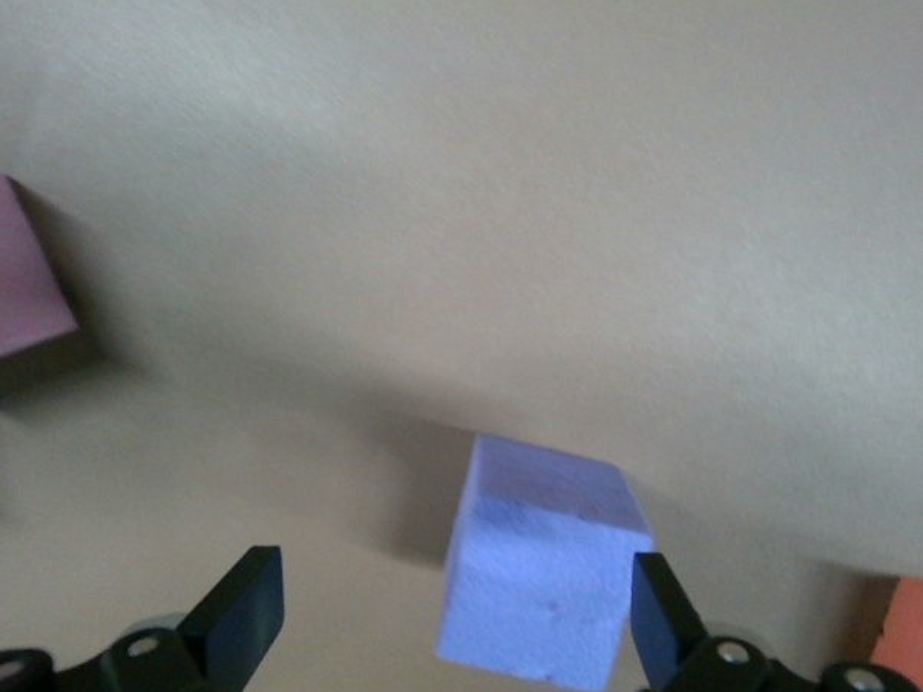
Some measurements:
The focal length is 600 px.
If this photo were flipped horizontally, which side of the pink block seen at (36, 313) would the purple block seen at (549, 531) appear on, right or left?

left

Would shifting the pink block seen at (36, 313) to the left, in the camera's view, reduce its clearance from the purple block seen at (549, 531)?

no

